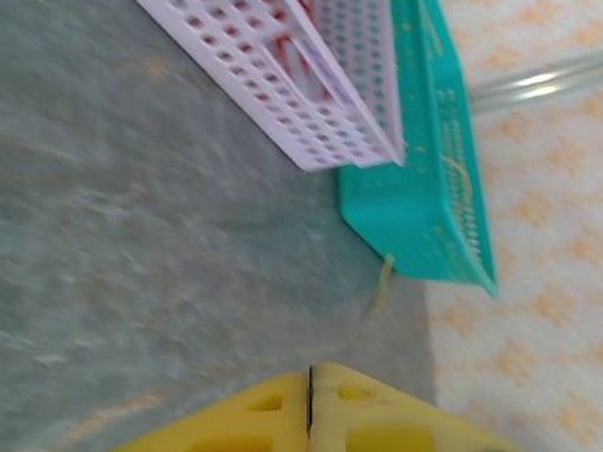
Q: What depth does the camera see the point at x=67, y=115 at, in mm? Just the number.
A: 235
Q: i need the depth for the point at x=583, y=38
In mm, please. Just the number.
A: 775
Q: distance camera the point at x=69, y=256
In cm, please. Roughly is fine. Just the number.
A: 23
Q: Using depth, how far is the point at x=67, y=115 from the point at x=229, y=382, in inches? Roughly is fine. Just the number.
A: 6
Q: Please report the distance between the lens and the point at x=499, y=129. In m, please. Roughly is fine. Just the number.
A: 0.87
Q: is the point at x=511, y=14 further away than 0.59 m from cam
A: yep
